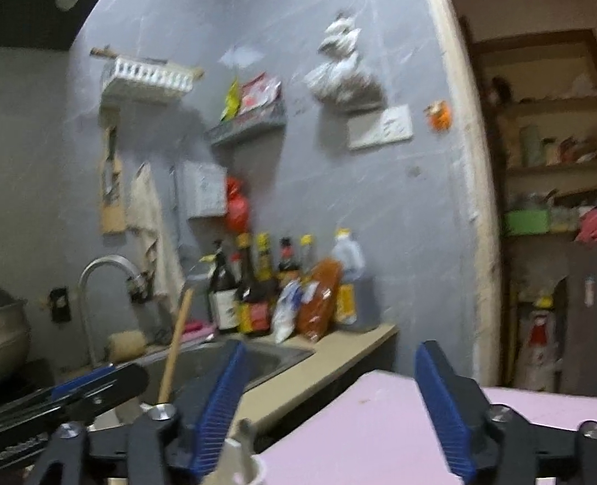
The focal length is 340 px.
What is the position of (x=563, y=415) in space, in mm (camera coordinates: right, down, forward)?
(324, 212, 280)

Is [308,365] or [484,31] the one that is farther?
[484,31]

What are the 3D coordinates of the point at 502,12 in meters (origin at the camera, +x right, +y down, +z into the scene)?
(1.204, -1.453, 1.440)

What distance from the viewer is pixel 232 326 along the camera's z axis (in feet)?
2.956

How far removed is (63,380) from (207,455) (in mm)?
616

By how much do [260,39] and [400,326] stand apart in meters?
1.042

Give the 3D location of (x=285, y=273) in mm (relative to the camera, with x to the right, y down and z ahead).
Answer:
(-37, 87, 951)

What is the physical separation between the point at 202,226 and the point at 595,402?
1046 mm

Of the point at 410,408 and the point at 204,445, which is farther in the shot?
the point at 410,408

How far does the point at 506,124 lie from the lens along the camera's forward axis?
1.654 m

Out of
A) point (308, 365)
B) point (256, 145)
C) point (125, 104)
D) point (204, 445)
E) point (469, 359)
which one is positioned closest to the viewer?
point (204, 445)

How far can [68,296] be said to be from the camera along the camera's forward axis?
2.101 ft

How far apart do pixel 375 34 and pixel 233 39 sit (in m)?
0.608

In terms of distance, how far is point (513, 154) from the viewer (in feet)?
5.365

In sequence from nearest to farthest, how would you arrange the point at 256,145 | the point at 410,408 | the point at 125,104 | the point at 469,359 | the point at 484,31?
the point at 410,408, the point at 469,359, the point at 125,104, the point at 256,145, the point at 484,31

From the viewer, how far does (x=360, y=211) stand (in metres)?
0.863

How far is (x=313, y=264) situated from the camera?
0.963m

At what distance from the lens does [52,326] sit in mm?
633

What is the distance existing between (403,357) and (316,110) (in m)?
0.720

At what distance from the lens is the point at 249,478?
18.3cm

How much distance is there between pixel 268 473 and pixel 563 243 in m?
1.926

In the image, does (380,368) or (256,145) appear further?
(256,145)

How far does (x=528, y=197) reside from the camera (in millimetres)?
1558
